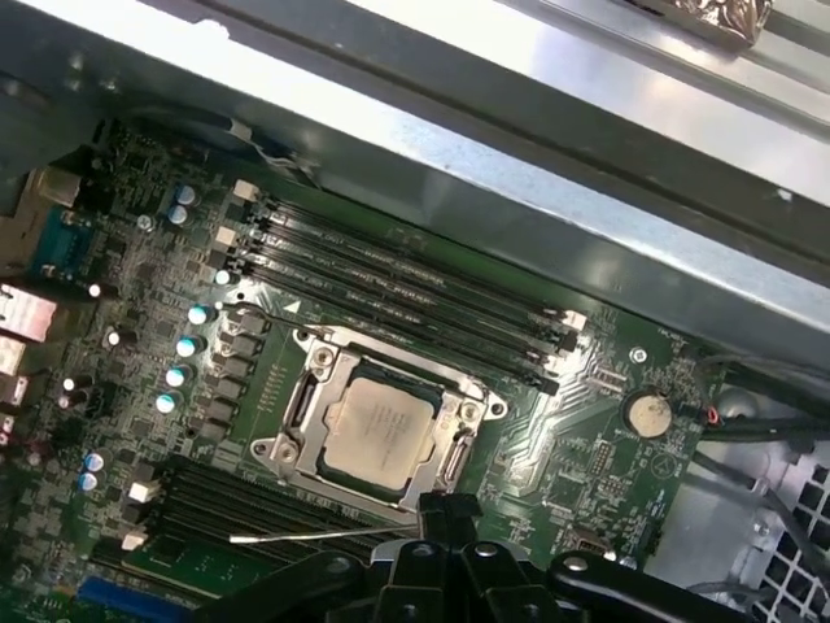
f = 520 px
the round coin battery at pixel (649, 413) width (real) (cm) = 2.4
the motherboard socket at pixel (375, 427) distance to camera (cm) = 23.0
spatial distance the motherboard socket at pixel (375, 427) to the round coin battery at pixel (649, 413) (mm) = 126
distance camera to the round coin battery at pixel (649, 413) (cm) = 23.6
